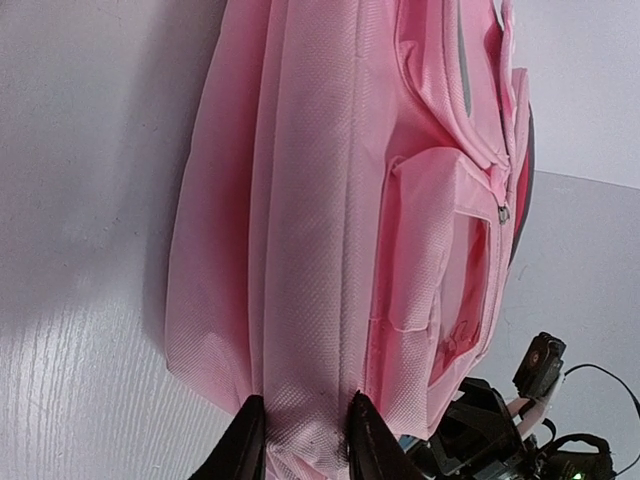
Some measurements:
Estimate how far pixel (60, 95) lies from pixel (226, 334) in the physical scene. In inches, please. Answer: 4 inches
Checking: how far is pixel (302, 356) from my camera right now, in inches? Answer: 3 inches
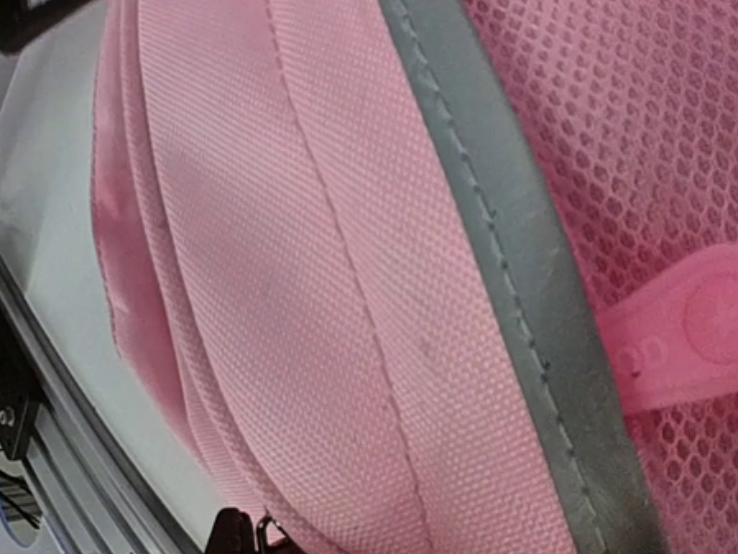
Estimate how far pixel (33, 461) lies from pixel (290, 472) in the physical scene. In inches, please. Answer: 13 inches
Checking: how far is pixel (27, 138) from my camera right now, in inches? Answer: 15 inches
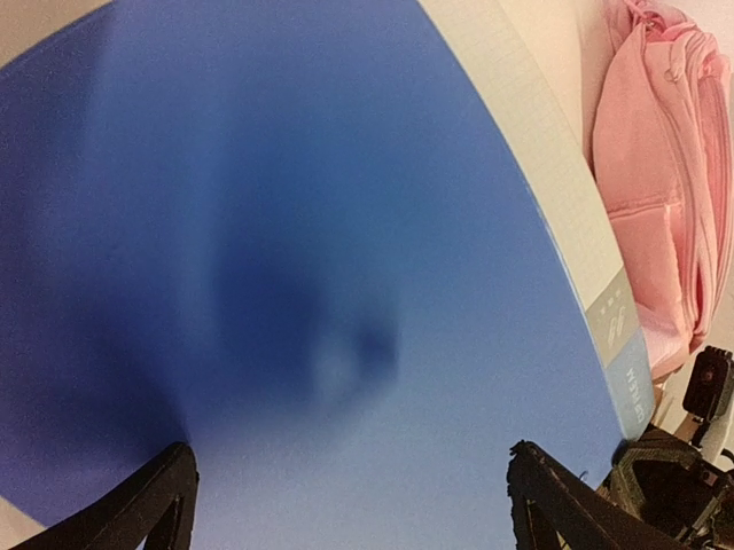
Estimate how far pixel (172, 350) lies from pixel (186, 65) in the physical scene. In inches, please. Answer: 3 inches
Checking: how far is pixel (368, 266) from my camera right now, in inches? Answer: 5 inches
